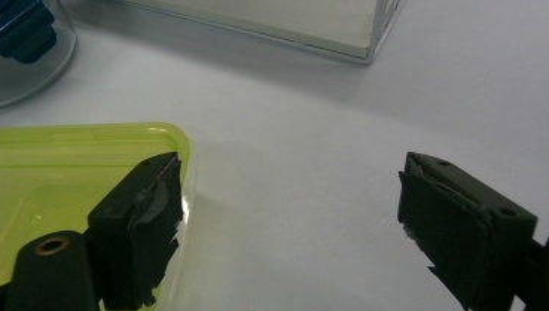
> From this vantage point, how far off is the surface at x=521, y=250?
Roughly 66 millimeters from the viewpoint.
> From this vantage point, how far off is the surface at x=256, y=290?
Roughly 174 millimeters from the viewpoint.
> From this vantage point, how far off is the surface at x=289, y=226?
Roughly 190 millimeters from the viewpoint.
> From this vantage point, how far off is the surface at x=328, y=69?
Roughly 253 millimeters from the viewpoint.
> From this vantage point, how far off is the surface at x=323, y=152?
Roughly 214 millimeters from the viewpoint.
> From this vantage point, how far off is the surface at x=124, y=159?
Roughly 178 millimeters from the viewpoint.
